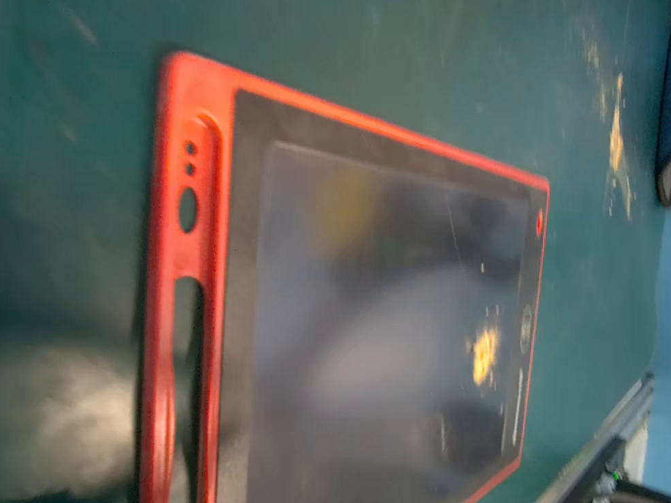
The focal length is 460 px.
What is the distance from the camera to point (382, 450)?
15.5 centimetres

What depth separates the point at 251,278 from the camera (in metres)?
0.10

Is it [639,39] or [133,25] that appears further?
[639,39]

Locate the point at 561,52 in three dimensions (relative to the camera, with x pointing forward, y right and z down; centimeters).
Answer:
(25.3, 11.4, -9.5)

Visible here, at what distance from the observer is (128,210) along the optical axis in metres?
0.08

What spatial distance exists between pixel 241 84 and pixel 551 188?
8.50 inches

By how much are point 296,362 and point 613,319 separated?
39.7 cm

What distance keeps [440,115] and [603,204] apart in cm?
24.6

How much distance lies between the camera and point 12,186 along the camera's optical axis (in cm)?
6.7

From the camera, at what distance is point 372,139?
0.14 meters

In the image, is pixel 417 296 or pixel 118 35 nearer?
pixel 118 35

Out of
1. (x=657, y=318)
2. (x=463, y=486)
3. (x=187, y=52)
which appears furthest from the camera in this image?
(x=657, y=318)

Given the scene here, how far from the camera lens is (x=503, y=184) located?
0.21m

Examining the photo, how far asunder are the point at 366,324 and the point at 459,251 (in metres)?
0.06

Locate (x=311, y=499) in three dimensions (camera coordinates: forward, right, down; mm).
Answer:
(127, -7, 65)

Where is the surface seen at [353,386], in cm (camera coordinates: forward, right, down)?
(13.8, 0.5, 3.8)

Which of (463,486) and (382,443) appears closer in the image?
(382,443)

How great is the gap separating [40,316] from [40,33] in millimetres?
42

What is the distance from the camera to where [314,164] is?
117 mm

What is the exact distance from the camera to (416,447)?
0.17 metres

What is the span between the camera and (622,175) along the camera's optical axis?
392 millimetres

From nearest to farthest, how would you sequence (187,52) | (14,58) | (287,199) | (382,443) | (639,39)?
(14,58), (187,52), (287,199), (382,443), (639,39)

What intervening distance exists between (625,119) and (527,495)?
0.885ft
